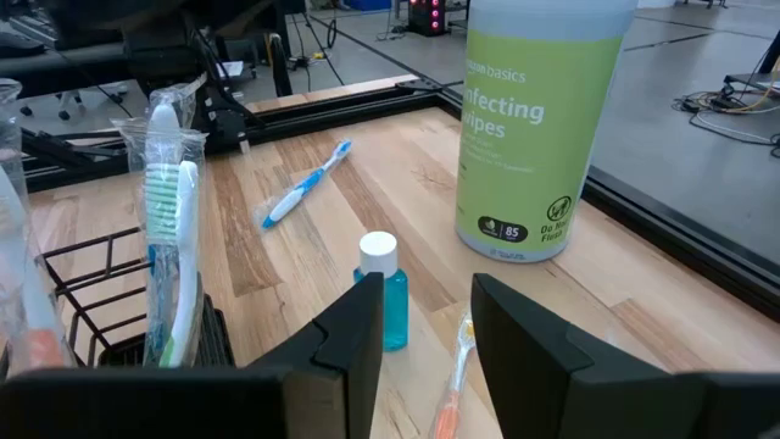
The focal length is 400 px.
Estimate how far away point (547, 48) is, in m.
0.242
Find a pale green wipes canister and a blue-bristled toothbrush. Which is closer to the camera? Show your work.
Pale green wipes canister: at (542, 53), depth ≈ 24.4 cm
Blue-bristled toothbrush: at (301, 189), depth ≈ 44.3 cm
Compare the depths: 24.4 < 44.3
Answer: pale green wipes canister
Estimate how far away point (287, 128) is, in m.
0.573
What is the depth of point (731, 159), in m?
2.250
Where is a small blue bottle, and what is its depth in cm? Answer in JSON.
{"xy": [378, 243], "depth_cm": 23.6}
